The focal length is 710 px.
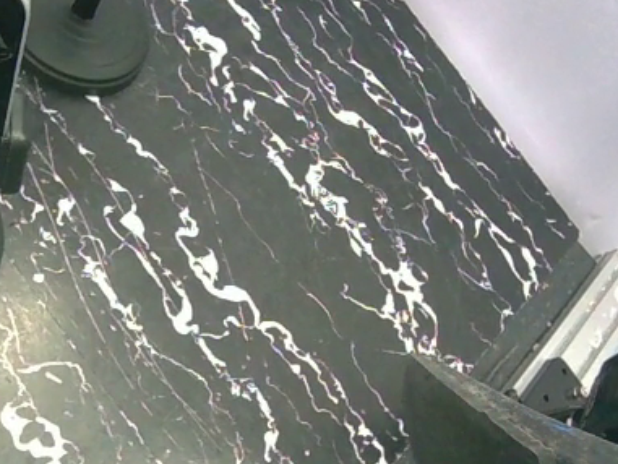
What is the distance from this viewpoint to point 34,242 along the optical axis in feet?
1.43

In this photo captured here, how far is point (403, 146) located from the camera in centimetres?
67.3

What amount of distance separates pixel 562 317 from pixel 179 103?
1.376 ft

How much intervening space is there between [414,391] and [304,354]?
0.38 m

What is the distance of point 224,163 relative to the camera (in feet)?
1.80

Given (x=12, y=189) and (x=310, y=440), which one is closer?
(x=12, y=189)

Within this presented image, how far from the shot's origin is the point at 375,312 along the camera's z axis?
57.4cm

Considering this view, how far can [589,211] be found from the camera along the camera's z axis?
78.2 centimetres

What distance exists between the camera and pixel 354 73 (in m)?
0.68

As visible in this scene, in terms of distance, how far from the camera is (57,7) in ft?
1.63

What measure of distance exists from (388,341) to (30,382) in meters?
0.28

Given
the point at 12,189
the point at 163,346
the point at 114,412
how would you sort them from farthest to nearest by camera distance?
the point at 163,346, the point at 114,412, the point at 12,189

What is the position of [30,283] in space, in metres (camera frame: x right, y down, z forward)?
(-0.175, 0.032, 0.422)

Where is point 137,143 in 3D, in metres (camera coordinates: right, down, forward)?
(-0.127, -0.065, 0.510)

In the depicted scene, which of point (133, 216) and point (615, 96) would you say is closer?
point (133, 216)

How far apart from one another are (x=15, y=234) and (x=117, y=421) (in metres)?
0.14

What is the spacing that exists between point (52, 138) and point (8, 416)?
0.635 ft

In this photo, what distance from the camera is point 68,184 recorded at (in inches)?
18.35

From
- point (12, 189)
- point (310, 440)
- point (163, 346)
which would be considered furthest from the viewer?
point (310, 440)

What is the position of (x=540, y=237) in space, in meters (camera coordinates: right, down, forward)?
(0.224, 0.007, 0.732)

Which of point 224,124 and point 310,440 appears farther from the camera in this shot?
point 224,124

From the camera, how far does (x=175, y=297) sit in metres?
0.48

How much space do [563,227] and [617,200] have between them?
0.06 meters
